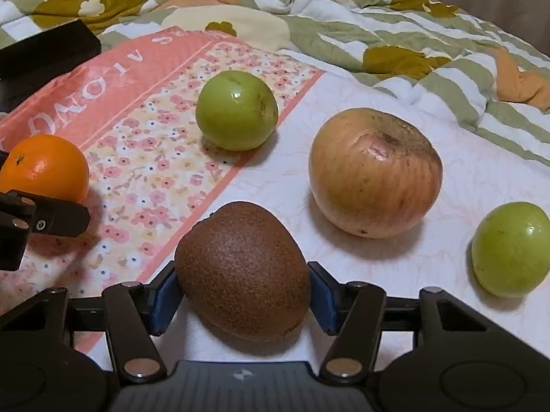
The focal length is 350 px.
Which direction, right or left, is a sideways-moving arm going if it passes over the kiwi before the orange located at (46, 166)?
left
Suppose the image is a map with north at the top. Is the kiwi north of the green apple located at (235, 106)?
no
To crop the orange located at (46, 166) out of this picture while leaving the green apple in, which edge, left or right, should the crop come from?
left
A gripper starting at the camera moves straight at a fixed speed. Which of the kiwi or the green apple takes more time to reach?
the green apple
